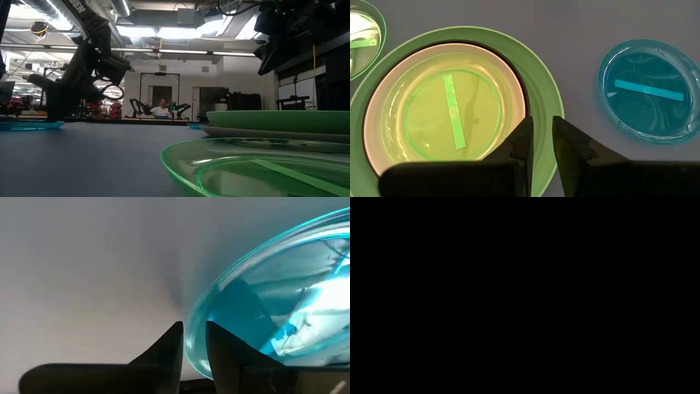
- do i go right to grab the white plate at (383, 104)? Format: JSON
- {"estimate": false}
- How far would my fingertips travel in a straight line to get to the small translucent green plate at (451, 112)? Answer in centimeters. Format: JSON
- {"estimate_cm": 17.0}
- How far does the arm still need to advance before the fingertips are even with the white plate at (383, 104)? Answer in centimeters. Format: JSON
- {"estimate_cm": 10.9}
